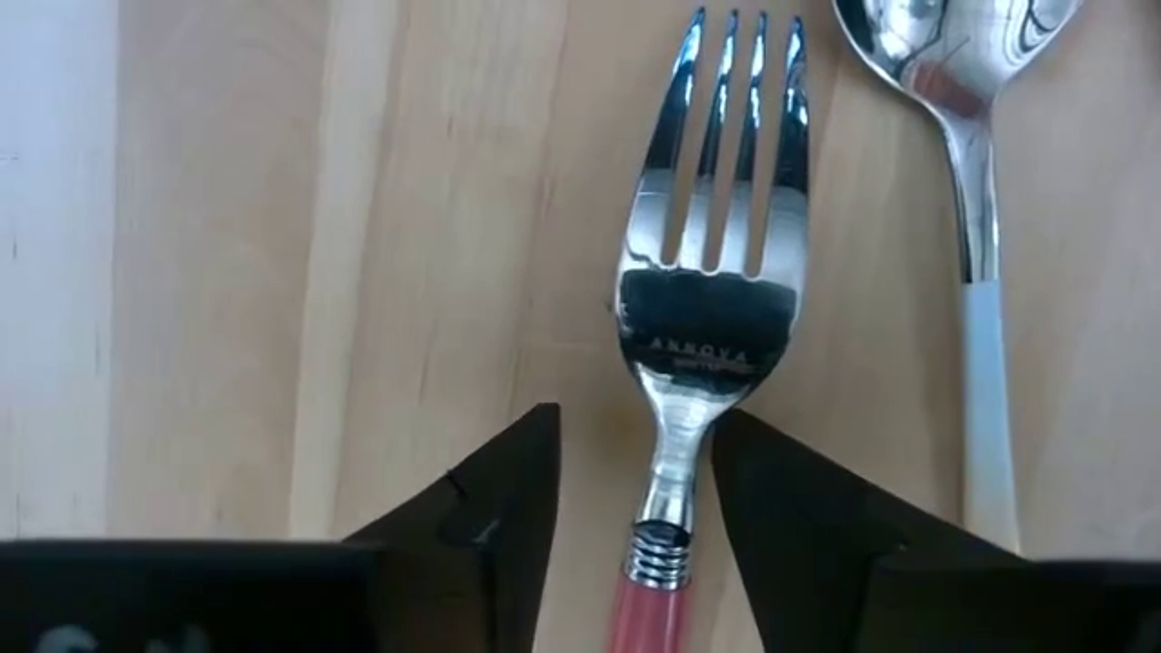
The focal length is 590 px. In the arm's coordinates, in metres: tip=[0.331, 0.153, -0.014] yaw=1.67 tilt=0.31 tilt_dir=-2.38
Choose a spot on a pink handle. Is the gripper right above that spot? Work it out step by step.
Pink handle: pixel (650, 608)
Spot straight below the gripper: (640, 434)
Error right in the picture ≈ 0.003 m
Error up in the picture ≈ -0.027 m
Picture right, in the arm's axes = (cos(yaw), sin(yaw)) = (cos(1.67), sin(1.67)) = (-0.099, 0.995)
Picture up, in the arm's axes = (-sin(yaw), cos(yaw)) = (-0.995, -0.099)
Move = error right × picture right + error up × picture up = 0.003 × (-0.099, 0.995) + (-0.027) × (-0.995, -0.099) = (0.027, 0.006) m
Target = tip + move = (0.331, 0.153) + (0.027, 0.006) = (0.358, 0.159) m
Length of the move = √(0.027² + 0.006²) = 0.028 m
Lined up (within 0.02 m)? 0.028 ≥ 0.02, so no
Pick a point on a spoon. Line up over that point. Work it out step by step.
Spoon: pixel (946, 48)
Spot straight below the gripper: (640, 434)
Error right in the picture ≈ 0.048 m
Error up in the picture ≈ 0.065 m
Picture right, in the arm's axes = (cos(yaw), sin(yaw)) = (cos(1.67), sin(1.67)) = (-0.099, 0.995)
Picture up, in the arm's axes = (-sin(yaw), cos(yaw)) = (-0.995, -0.099)
Move = error right × picture right + error up × picture up = 0.048 × (-0.099, 0.995) + 0.065 × (-0.995, -0.099) = (-0.069, 0.041) m
Target = tip + move = (0.331, 0.153) + (-0.069, 0.041) = (0.262, 0.194) m
Length of the move = √((-0.069)² + 0.041²) = 0.080 m
Already lined up (within 0.02 m)? 0.080 ≥ 0.02, so no
